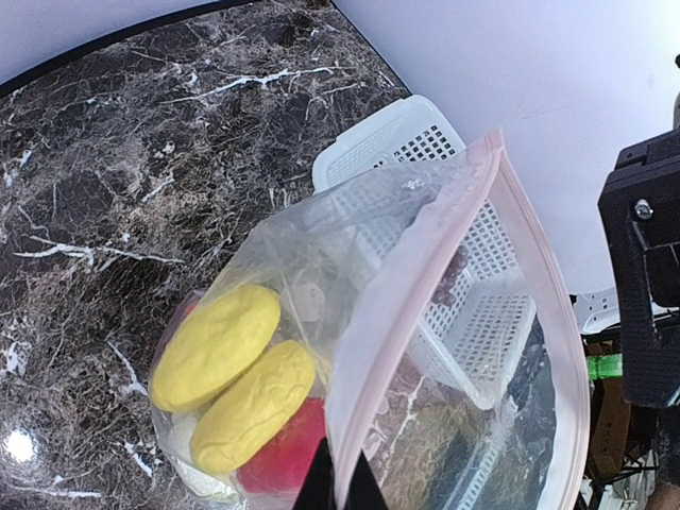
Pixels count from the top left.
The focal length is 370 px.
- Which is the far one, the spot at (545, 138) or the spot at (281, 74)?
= spot at (545, 138)
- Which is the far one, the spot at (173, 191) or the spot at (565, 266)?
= spot at (565, 266)
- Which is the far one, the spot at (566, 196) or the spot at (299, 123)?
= spot at (566, 196)
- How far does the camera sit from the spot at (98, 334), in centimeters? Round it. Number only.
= 28
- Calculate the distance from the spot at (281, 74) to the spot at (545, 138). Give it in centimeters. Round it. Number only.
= 49
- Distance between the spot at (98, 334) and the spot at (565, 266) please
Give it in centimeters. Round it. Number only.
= 85
